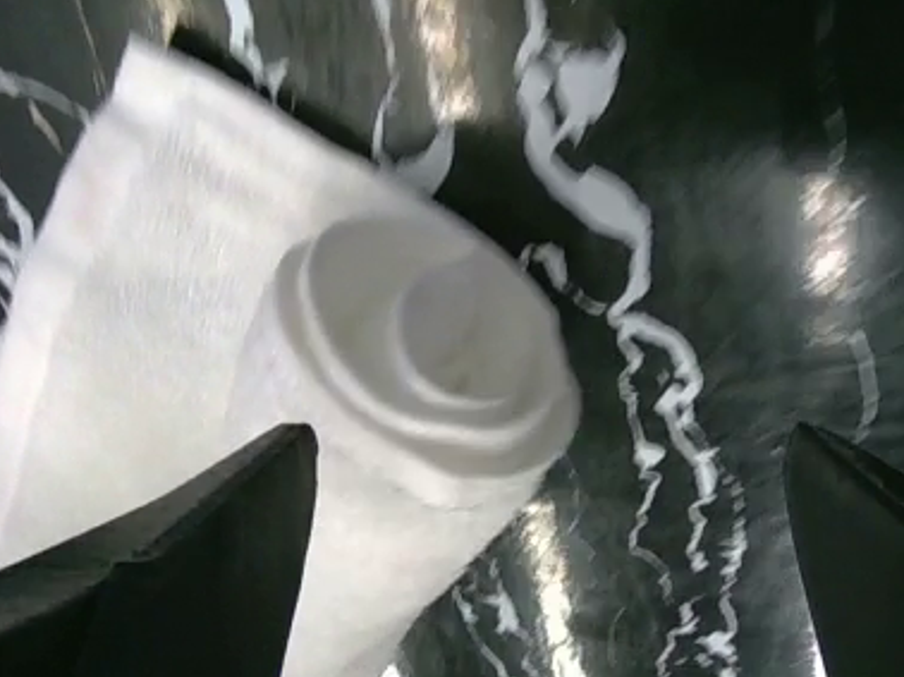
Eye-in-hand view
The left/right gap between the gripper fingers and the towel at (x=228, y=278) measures 8 cm left.
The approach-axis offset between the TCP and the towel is 8 cm.
